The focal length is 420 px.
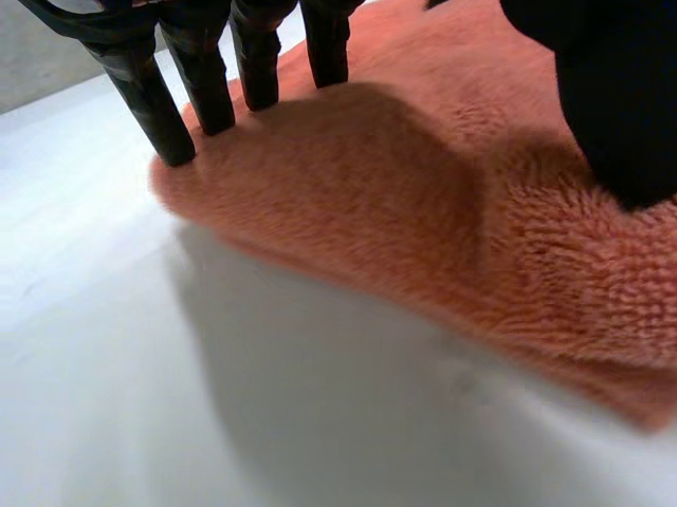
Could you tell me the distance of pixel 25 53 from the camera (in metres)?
0.540

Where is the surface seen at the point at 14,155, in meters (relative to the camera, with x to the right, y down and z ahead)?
(-0.284, -0.089, 0.359)

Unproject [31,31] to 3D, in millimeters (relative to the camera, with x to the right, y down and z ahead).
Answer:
(-398, -292, 532)

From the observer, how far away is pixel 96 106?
42.8 cm

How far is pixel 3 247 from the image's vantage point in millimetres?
228

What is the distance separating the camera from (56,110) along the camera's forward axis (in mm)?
467

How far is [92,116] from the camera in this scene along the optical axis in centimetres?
39.9

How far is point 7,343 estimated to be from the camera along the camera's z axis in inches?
6.58

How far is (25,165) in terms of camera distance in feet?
1.090

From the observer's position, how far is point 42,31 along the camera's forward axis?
53.9 cm

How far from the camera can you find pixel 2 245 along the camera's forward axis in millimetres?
230
